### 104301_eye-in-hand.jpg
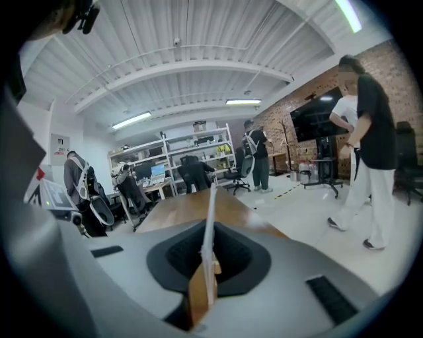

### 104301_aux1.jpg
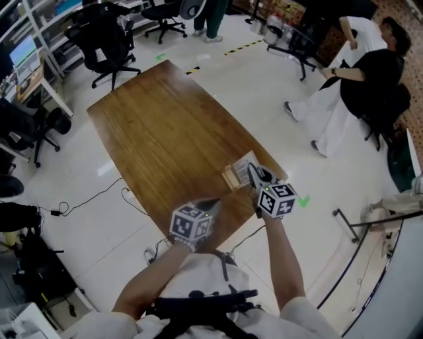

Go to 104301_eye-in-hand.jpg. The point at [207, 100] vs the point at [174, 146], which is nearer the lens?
the point at [207, 100]
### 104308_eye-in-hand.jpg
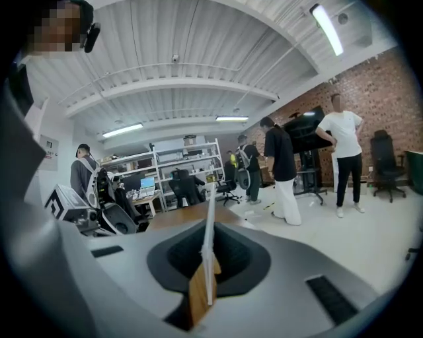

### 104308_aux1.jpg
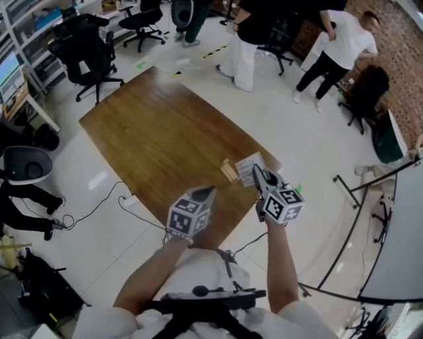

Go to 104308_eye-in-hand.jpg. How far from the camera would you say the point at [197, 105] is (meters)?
roughly 2.47 m
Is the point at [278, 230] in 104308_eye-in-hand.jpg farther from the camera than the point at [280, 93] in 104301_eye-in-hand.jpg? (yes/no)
no
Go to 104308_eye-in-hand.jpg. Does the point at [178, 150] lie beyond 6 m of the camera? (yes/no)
no
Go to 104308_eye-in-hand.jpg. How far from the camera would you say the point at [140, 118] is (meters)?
roughly 2.25 m
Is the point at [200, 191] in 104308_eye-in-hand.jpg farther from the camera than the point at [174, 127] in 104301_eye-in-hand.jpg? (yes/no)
no
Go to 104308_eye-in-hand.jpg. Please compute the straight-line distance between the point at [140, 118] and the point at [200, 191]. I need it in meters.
roughly 2.58 m
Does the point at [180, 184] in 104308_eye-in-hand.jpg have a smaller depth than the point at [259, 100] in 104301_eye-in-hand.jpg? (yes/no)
yes
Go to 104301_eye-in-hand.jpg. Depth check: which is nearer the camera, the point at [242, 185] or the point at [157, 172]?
the point at [157, 172]
